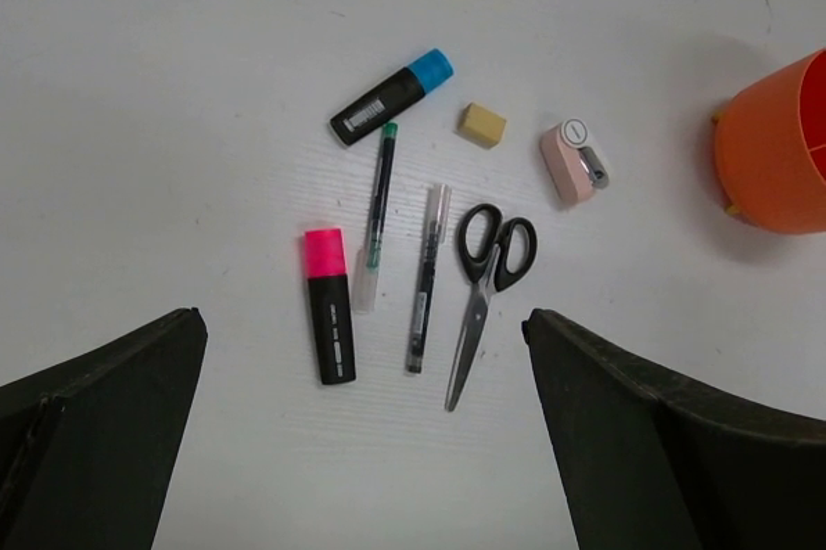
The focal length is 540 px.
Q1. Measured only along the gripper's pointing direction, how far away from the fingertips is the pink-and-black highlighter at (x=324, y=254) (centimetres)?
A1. 15.2

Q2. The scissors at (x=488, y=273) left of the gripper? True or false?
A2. false

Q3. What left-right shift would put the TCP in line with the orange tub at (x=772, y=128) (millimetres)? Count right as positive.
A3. 313

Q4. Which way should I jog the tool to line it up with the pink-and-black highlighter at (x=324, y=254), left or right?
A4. left

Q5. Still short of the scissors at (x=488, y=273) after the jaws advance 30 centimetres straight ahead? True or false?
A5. false

